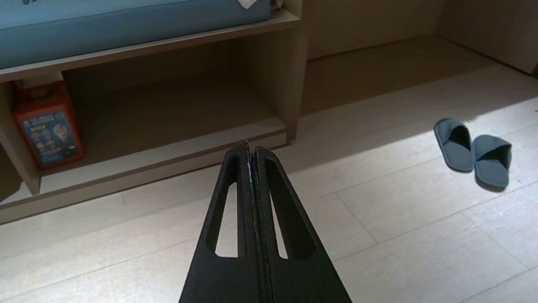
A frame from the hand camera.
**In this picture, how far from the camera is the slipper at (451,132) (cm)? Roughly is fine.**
114

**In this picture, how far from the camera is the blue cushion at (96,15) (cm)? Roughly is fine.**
73

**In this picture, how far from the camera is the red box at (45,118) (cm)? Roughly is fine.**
92

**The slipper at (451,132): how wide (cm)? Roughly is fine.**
10

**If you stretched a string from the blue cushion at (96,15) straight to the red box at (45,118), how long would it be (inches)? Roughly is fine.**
13

